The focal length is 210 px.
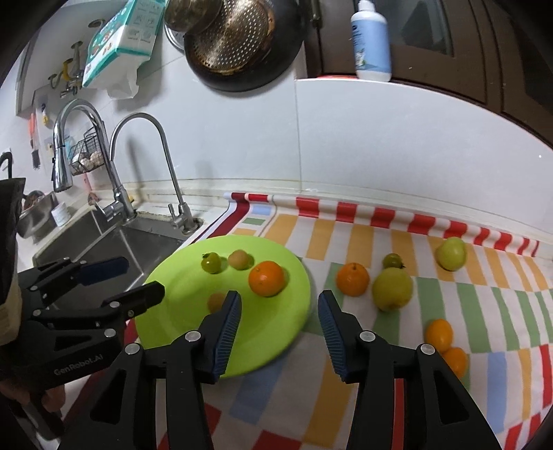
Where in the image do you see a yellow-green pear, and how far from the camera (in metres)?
[393, 289], 0.194 metres

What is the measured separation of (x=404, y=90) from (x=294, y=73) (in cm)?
17.3

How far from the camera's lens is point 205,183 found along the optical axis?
461 mm

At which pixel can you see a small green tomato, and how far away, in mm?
[211,262], 271 mm

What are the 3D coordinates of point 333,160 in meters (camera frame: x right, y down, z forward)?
(0.091, -0.131, 0.335)

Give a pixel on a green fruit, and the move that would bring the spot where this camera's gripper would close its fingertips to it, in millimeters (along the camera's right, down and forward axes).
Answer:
(450, 254), offset (242, -14, 101)

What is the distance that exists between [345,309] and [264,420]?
0.488 feet

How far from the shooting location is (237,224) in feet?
1.29

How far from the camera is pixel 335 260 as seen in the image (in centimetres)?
29.3

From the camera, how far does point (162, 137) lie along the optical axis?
30.7cm

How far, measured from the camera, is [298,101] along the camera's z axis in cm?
29.4

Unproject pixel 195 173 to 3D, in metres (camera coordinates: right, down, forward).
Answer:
(-0.198, -0.151, 0.458)

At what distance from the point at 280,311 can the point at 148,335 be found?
15.3cm

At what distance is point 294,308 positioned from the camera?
0.705ft

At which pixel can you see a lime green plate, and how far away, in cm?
(193,288), 26.0 cm

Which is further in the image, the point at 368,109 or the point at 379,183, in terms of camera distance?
the point at 379,183

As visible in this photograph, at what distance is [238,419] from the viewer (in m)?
0.13

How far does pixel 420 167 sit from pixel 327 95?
19.0 cm

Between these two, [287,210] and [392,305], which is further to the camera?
[287,210]

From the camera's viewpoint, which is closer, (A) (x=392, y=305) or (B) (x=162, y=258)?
(A) (x=392, y=305)

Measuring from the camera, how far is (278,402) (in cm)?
14.7
